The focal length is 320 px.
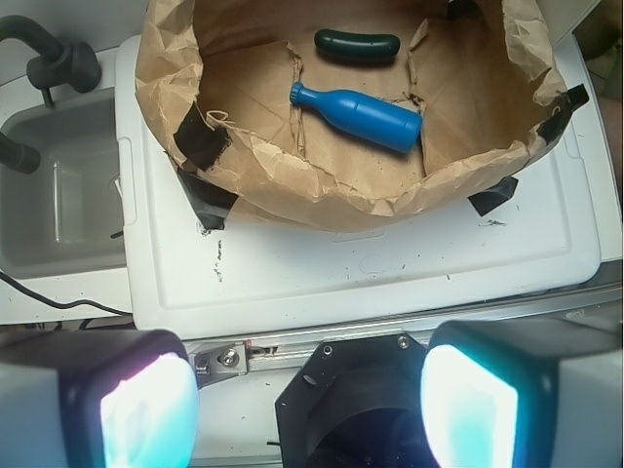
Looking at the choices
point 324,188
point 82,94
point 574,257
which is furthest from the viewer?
point 82,94

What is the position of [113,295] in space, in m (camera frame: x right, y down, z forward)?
(-0.169, 0.053, 0.290)

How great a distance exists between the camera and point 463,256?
0.256 meters

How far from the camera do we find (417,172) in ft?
0.868

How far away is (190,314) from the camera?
0.272 meters

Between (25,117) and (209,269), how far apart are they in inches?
10.64

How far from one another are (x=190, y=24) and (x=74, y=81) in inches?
7.52

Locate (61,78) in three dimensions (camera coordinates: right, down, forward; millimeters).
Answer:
(-224, -153, 285)

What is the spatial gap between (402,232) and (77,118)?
13.65 inches

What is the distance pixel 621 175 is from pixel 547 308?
0.476ft

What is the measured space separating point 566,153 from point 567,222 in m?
0.060

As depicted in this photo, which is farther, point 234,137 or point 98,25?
point 98,25

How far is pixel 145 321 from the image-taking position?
0.903ft

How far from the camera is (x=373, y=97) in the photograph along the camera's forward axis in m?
0.274

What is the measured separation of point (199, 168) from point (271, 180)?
0.042 m

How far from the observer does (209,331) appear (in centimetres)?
26.9

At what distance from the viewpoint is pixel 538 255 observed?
251 millimetres

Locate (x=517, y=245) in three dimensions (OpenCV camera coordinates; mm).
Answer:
(180, 5, 253)

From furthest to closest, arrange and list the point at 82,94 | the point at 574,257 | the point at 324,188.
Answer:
the point at 82,94, the point at 574,257, the point at 324,188

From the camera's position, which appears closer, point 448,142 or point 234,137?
point 234,137

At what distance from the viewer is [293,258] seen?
10.52 inches

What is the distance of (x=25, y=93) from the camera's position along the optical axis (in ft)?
1.049

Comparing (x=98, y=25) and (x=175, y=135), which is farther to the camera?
(x=98, y=25)
